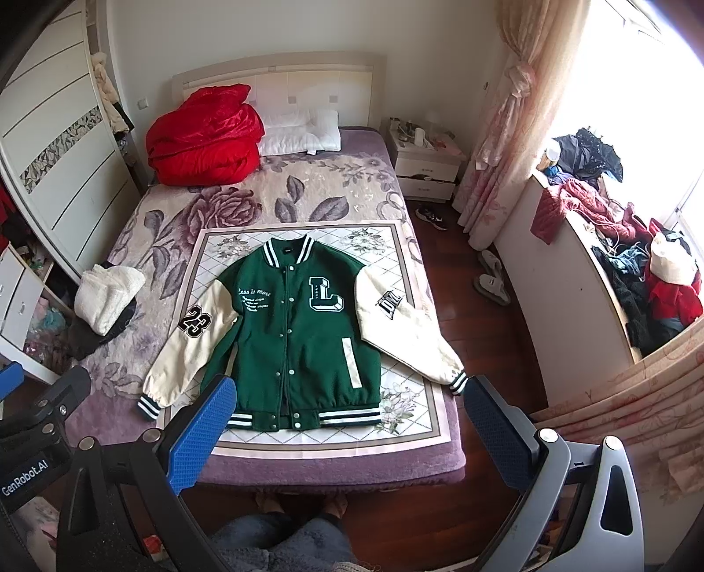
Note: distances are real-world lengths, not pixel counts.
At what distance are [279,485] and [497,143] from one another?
173.5 centimetres

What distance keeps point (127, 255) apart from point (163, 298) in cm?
32.8

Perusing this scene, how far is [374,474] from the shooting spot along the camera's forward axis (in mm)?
459

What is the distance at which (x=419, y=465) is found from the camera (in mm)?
471

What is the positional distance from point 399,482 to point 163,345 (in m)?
0.661

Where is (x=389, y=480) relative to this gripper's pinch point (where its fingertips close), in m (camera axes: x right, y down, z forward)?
(0.077, 0.332, 0.325)

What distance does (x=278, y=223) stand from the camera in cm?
83.4

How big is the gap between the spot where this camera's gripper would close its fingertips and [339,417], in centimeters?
43.8

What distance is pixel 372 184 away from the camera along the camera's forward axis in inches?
38.24

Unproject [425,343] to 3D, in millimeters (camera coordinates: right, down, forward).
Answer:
(178, 108, 624)

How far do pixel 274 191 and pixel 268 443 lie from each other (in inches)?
32.85

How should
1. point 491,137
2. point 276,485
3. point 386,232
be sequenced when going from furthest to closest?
point 491,137, point 386,232, point 276,485

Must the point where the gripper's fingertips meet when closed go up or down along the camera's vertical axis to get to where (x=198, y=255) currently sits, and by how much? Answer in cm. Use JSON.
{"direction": "up", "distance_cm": 17.0}

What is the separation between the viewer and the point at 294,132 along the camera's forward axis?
1062mm

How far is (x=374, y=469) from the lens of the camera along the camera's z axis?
46.5 centimetres

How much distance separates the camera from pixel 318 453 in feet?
1.564

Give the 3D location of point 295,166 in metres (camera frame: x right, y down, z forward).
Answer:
(-0.229, -0.545, 1.021)

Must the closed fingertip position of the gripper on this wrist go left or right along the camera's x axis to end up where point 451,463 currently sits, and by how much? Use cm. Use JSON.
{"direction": "right", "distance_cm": 21.3}

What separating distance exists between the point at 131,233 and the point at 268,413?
0.919 m

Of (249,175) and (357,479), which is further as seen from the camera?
(249,175)

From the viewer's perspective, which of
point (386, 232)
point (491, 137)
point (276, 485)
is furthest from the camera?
point (491, 137)

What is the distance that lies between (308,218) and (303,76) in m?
0.769

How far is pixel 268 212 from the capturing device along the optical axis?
865mm

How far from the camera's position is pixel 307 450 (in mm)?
478

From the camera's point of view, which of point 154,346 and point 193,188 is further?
point 193,188

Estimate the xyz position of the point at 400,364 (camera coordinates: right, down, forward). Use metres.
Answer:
(0.113, 0.151, 0.594)

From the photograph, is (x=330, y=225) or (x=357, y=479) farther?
(x=330, y=225)
